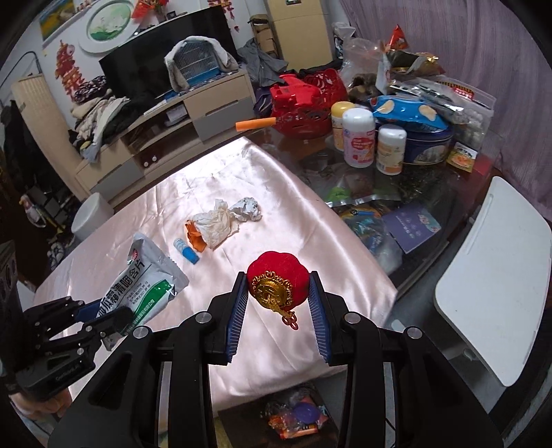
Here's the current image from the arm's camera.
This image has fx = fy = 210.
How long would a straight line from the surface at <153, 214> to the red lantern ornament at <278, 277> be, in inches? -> 16.9 in
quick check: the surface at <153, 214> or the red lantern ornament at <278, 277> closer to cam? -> the red lantern ornament at <278, 277>
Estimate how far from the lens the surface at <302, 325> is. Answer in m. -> 0.218 m
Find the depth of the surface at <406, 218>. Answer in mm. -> 421 mm
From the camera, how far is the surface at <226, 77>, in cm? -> 116.1 cm
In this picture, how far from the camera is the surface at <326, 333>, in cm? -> 7.3 cm
